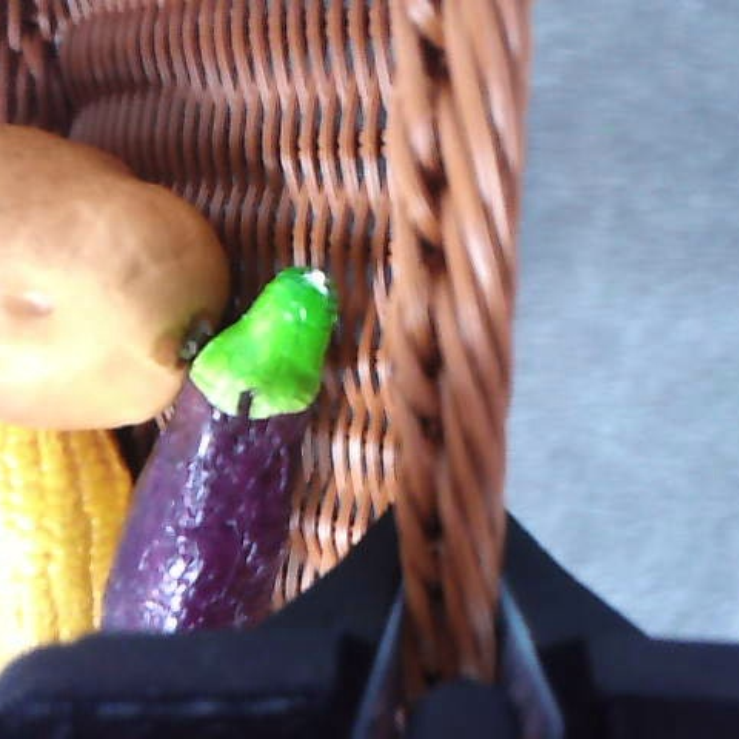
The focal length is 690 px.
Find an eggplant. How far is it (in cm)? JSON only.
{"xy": [197, 562], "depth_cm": 14.7}
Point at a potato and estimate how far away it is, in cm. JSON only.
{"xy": [88, 270], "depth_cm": 14.2}
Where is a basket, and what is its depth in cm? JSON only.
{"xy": [344, 137], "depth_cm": 15.8}
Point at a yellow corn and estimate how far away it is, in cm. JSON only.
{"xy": [50, 491], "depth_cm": 17.0}
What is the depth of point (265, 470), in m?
0.151
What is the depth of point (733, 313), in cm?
16.9
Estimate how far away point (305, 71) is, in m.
0.161
